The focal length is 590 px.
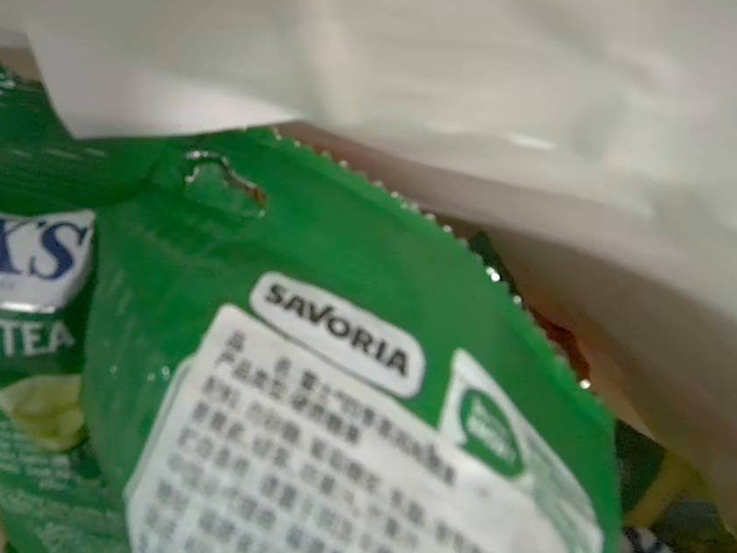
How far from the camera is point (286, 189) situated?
0.07 metres

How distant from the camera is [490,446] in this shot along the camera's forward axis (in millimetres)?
71

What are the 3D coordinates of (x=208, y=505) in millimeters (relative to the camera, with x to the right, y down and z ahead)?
(-17, 22, 62)

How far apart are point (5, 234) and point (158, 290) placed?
0.083 feet

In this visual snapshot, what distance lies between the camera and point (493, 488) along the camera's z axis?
6.9 cm

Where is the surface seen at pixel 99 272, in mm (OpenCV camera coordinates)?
(-37, 0, 76)

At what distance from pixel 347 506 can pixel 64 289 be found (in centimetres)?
4.4

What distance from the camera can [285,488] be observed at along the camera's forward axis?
0.06 metres

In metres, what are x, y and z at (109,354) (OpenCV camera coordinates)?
(-0.033, 0.010, 0.071)

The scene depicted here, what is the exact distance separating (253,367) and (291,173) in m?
0.02

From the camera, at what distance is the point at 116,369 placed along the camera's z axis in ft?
0.23

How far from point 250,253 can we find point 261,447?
2.2 centimetres

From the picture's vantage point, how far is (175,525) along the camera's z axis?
61mm

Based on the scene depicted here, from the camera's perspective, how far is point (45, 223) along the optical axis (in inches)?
2.97

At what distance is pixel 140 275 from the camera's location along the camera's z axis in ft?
0.24

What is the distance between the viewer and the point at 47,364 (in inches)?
3.03
